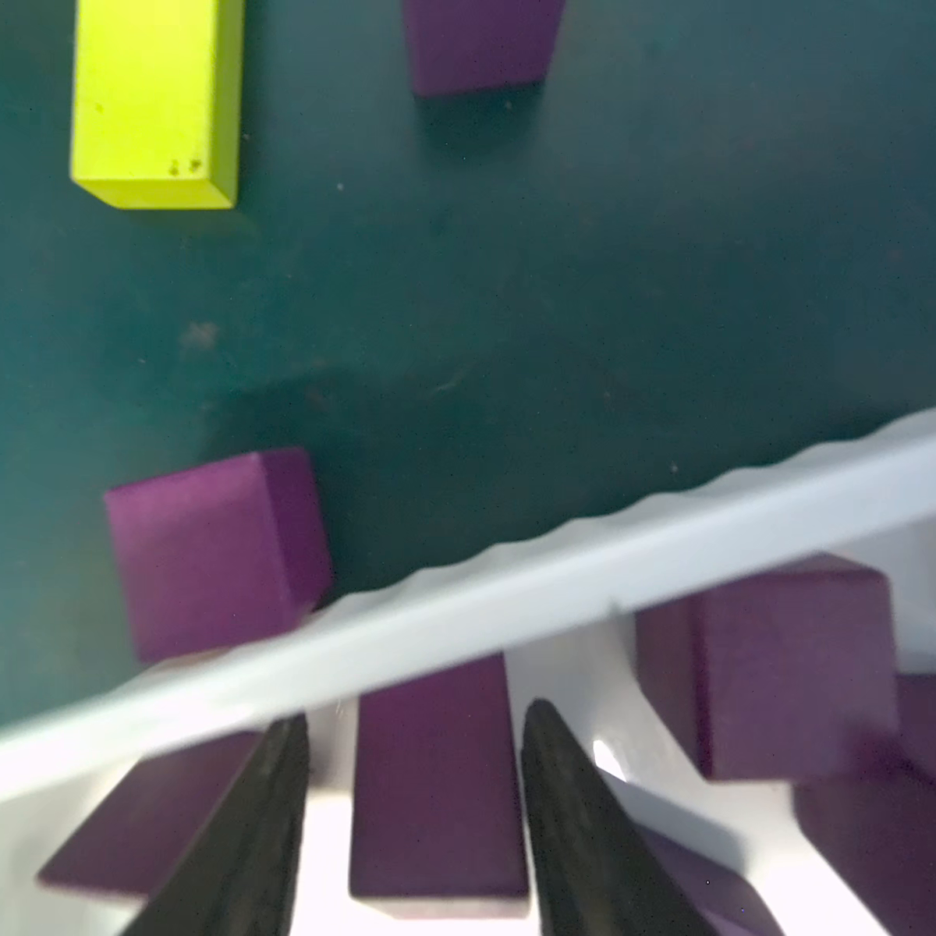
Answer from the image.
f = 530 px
left or right the small purple brick at column 765, row 657: right
left or right the wooden block at column 157, row 99: left
